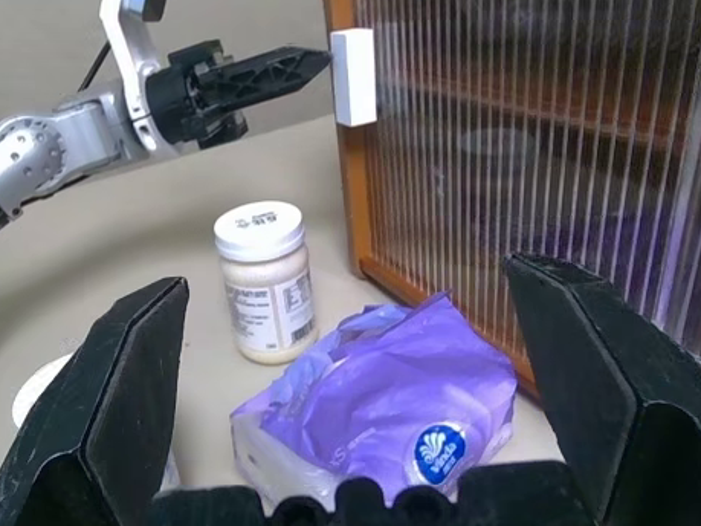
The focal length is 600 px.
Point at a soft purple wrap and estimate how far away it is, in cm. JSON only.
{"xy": [379, 401], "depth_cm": 25.7}
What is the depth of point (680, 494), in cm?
6.5
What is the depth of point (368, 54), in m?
0.358
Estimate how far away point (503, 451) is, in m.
0.290
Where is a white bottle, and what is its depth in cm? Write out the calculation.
Location: (260, 239)
Opposite edges: (255, 202), (277, 363)
Span in pixels = √((277 − 255)² + (363 − 202)²) = 162 px
Actual span ≈ 10.1 cm
Distance from the camera = focal length × actual span / span in pixels = 600 × 10.1 / 162 = 37.4 cm
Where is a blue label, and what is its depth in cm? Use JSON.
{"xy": [440, 445], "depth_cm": 25.4}
